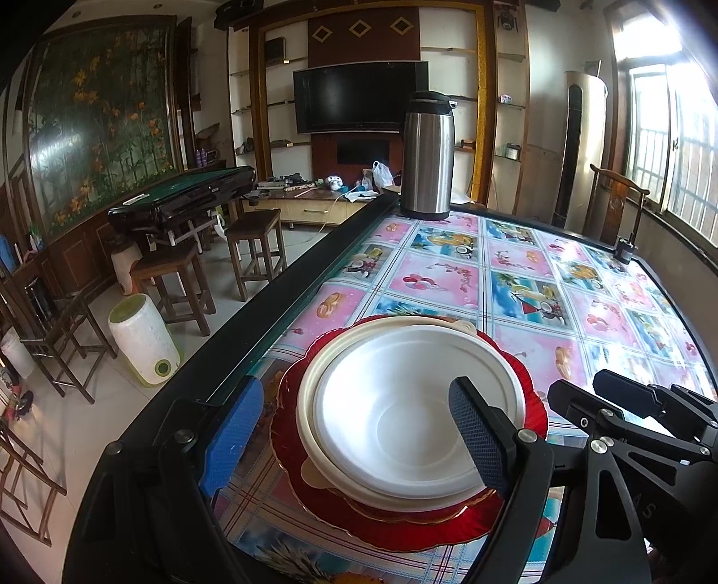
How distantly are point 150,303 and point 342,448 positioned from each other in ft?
4.291

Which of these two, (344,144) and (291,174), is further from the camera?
(291,174)

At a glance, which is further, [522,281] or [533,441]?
[522,281]

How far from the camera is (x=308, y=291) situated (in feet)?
1.204

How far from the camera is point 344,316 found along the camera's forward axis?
1.063 ft

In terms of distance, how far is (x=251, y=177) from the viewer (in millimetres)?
1697

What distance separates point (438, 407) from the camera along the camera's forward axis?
194mm

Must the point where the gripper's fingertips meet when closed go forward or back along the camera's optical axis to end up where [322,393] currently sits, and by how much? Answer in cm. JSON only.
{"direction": "forward", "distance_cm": 3.6}

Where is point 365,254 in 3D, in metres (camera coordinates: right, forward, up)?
(0.015, 0.449, 0.081)

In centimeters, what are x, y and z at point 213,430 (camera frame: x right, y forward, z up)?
(-4.4, 7.1, -3.9)

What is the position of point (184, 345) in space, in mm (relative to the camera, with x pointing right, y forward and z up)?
(-930, 1282, -220)

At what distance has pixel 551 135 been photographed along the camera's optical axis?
60.79 inches

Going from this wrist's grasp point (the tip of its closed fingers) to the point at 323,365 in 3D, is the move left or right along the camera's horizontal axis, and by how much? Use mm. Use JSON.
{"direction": "left", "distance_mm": 22}

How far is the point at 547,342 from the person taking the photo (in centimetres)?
28.1

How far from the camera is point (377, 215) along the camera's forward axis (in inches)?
24.67

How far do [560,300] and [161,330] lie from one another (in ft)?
4.723

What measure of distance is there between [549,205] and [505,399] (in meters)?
2.483

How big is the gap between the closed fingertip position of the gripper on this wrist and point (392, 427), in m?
0.081

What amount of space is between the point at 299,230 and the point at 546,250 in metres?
2.226

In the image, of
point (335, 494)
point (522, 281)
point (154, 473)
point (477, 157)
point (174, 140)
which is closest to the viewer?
point (154, 473)

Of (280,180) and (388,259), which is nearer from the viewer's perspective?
(388,259)

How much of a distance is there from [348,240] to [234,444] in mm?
456

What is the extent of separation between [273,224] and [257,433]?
4.795 ft

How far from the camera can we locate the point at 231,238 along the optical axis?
136.2cm

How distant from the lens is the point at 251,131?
2.381 metres

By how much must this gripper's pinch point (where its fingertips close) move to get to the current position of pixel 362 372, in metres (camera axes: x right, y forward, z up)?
(0.005, 0.066, -0.014)

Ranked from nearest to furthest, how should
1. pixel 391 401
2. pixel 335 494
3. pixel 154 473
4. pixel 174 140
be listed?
pixel 154 473
pixel 335 494
pixel 391 401
pixel 174 140
